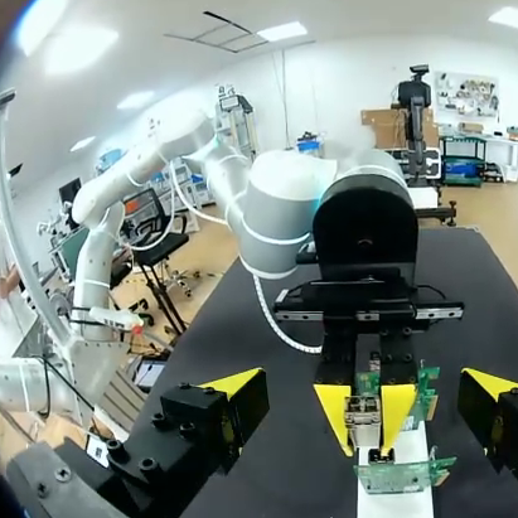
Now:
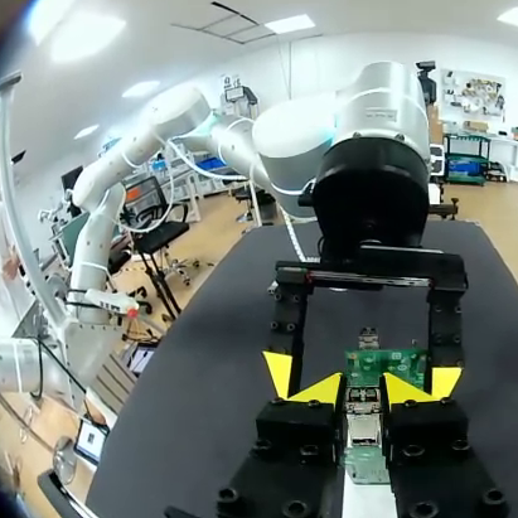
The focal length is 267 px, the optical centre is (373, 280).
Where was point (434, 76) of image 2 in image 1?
[427, 79]
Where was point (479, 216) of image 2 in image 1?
[477, 219]
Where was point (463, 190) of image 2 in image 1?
[460, 193]
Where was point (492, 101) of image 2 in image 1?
[486, 102]
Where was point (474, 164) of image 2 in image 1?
[470, 166]
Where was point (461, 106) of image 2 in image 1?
[456, 108]
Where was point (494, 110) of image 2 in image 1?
[489, 111]
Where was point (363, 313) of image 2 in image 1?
hidden
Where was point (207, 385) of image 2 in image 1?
hidden
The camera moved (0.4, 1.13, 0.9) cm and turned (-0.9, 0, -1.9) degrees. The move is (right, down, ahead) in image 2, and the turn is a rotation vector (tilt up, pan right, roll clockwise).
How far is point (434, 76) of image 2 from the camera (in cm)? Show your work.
Match in image 1: (427, 79)
Lens distortion: too large to triangulate
Depth ~ 283.0 cm
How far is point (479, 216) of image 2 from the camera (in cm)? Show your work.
Match in image 1: (477, 219)
Lens distortion: too large to triangulate
Depth ~ 252.0 cm
